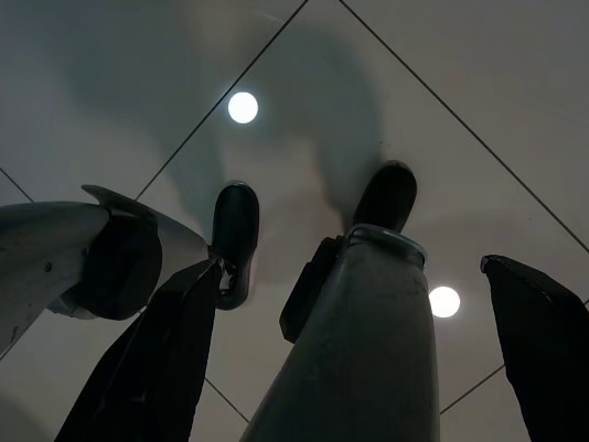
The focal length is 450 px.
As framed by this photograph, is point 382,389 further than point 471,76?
No

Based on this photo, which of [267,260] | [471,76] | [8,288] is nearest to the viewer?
[8,288]

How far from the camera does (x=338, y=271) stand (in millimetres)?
238

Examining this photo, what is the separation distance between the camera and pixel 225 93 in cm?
66.0

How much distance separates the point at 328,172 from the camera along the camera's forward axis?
65.3 centimetres

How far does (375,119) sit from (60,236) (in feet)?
1.48

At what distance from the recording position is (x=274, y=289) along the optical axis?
0.71 metres

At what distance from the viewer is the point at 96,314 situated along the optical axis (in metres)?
0.34

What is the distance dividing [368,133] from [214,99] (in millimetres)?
238

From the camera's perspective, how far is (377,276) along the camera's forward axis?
22.7cm

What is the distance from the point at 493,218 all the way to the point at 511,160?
0.281ft

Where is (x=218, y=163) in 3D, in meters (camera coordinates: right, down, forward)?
(-0.117, -0.089, 0.686)

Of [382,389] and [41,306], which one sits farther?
[41,306]

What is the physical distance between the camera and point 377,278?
223mm

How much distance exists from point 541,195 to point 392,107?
242 millimetres

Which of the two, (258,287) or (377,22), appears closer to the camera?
(377,22)

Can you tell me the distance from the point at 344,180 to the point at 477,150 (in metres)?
0.19

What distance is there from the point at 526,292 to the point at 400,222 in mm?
540

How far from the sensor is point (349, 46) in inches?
23.98

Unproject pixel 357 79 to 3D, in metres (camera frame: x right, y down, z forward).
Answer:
(0.090, -0.200, 0.616)

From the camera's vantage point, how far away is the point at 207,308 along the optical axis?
0.10 m

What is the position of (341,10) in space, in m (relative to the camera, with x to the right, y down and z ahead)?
(0.065, -0.294, 0.602)

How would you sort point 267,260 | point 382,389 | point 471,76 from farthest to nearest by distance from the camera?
point 267,260 → point 471,76 → point 382,389
